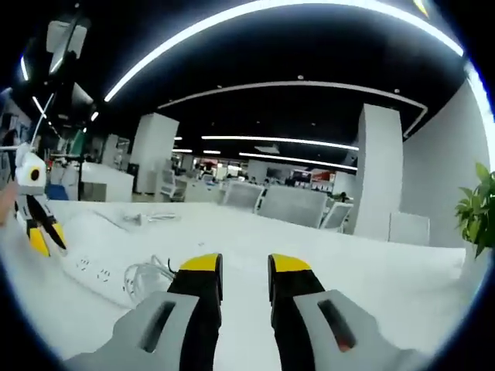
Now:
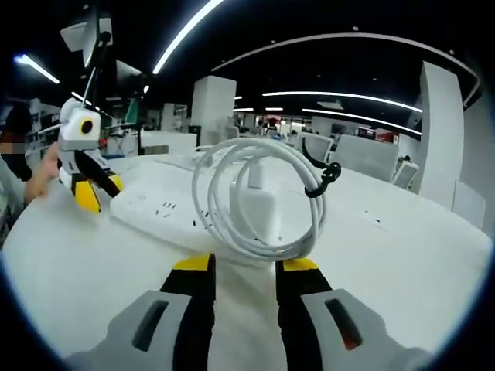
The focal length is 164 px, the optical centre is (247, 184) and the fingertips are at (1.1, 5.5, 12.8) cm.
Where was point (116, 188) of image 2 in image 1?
[60, 239]
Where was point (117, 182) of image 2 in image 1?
[60, 234]
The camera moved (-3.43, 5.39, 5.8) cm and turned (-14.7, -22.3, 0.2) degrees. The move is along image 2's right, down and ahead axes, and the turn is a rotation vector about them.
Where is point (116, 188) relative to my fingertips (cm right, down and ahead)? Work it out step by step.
In image 1: (60, 239)
Lens distortion: too large to triangulate
Depth by eye: about 18.4 cm
Right of the camera: about -19.2 cm
Down from the camera: about 0.6 cm
Offset = (right, down, depth) - fingertips = (-19.2, 0.6, 18.4) - (1.1, 5.5, 12.8) = (-20.3, -4.9, 5.6) cm
Between the fingers? no
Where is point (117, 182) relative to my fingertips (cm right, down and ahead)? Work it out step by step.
In image 1: (60, 234)
Lens distortion: too large to triangulate
Depth by eye: about 18.7 cm
Right of the camera: about -19.3 cm
Down from the camera: about -0.3 cm
Offset = (right, down, depth) - fingertips = (-19.3, -0.3, 18.7) - (1.1, 5.5, 12.8) = (-20.4, -5.8, 5.9) cm
Between the fingers? no
